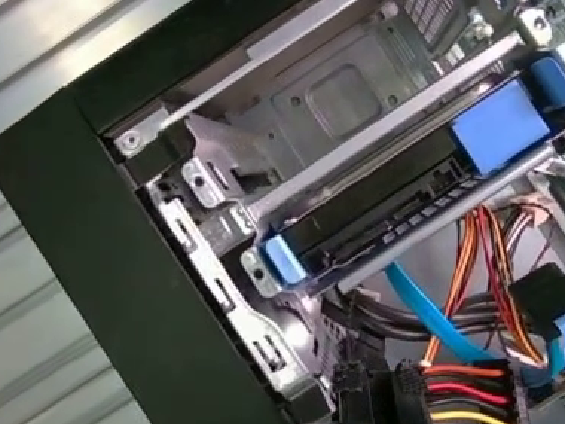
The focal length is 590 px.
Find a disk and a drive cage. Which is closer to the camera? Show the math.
Disk: pixel (376, 216), depth ≈ 20.1 cm
Drive cage: pixel (338, 95), depth ≈ 35.6 cm
Compare the depths: 20.1 < 35.6
Closer: disk
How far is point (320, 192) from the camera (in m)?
0.208
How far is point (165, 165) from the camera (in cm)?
18.9
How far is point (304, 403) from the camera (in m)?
0.187
